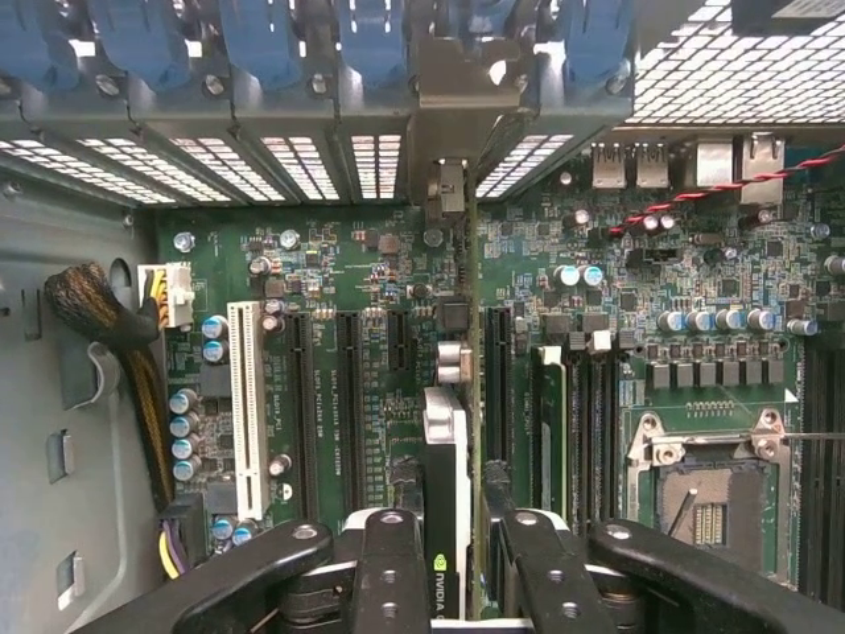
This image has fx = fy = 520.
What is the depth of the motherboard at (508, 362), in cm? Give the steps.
Actual span ≈ 27.7 cm
Opposite edges: (165, 343), (804, 379)
Span in pixels = √((804 - 165)² + (379 - 343)²) = 640 px
Distance = focal length · actual span / span in pixels = 520 · 27.7 / 640 = 22.5 cm
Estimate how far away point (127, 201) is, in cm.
18.5
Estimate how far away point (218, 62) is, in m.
0.10
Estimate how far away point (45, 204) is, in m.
0.15
